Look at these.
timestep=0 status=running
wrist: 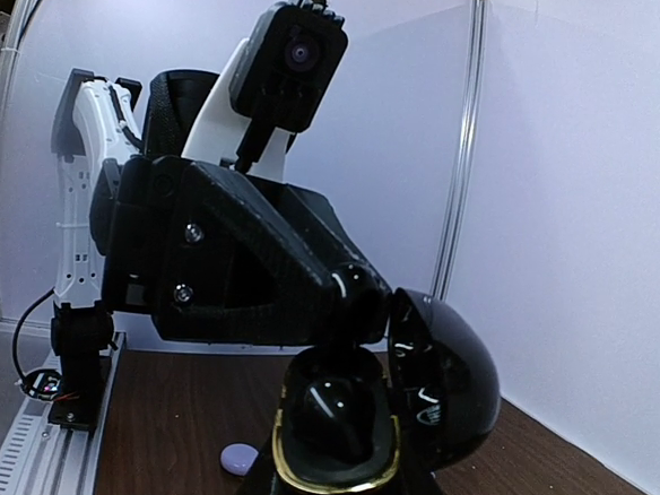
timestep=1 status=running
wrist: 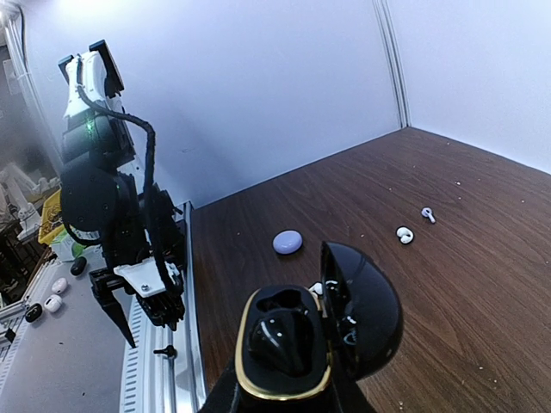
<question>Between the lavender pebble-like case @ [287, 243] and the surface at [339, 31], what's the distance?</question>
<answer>63.3cm</answer>
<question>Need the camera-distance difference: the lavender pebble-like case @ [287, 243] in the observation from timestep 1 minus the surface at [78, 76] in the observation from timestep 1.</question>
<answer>16.8cm</answer>
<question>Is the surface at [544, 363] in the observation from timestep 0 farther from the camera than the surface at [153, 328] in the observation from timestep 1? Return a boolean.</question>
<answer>True</answer>
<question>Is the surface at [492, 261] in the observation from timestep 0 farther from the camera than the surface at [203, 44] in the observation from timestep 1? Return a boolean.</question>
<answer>True</answer>
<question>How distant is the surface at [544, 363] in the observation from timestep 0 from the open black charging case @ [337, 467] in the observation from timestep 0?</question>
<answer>71.3cm</answer>
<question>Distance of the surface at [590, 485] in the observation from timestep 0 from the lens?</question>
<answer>39.7cm</answer>
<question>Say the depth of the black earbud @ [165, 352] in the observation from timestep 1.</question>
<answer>33.8cm</answer>
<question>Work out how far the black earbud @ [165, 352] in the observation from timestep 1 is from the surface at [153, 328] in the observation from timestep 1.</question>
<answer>7.2cm</answer>
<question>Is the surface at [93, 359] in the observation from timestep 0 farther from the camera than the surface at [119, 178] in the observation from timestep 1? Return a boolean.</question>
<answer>True</answer>
